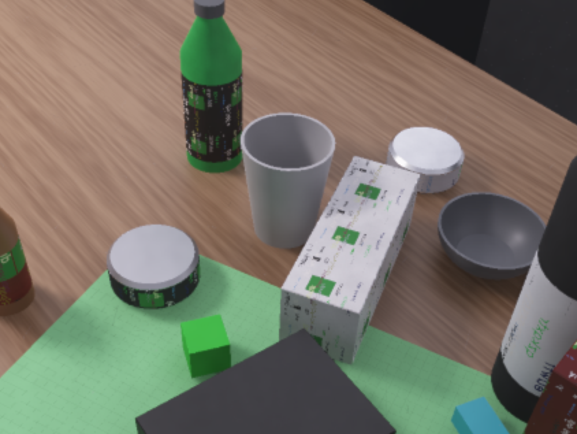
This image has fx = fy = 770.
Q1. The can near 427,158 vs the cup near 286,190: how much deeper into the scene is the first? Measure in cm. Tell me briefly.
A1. 12.8 cm more distance.

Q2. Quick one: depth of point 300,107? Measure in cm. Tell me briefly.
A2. Looks like 96.5 cm.

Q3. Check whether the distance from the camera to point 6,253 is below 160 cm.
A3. Yes

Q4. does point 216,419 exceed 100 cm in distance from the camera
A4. No

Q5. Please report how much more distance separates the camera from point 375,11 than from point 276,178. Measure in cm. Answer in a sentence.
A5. I'd say 45.1 cm.

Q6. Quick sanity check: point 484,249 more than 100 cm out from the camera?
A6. No

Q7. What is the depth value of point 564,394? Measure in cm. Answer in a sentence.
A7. The depth is 43.2 cm.

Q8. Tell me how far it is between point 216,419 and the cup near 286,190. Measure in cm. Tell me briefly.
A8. Straight line: 23.4 cm.

